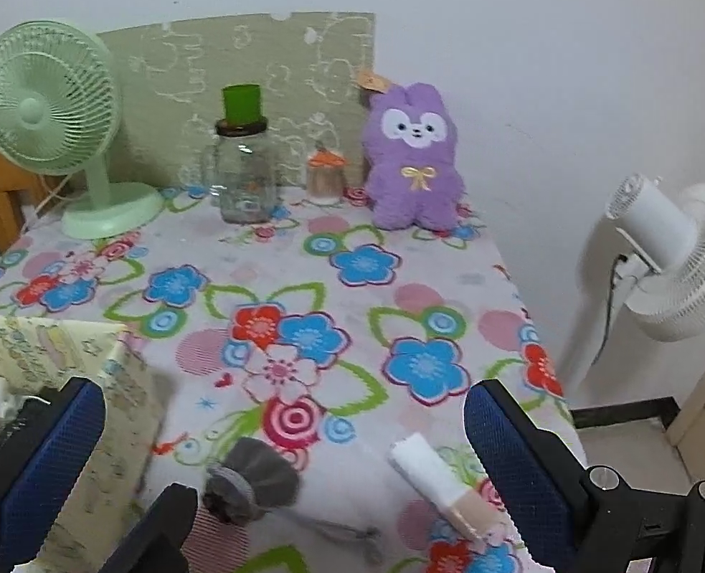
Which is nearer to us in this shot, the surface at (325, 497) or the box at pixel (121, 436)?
the box at pixel (121, 436)
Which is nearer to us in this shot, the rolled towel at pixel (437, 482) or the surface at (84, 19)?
the rolled towel at pixel (437, 482)
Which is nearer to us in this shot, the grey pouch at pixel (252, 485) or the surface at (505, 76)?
the grey pouch at pixel (252, 485)
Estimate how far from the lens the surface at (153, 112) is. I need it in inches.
approximately 25 inches
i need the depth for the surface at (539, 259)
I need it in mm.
approximately 811 millimetres
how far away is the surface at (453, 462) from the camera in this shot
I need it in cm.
approximately 31 centimetres
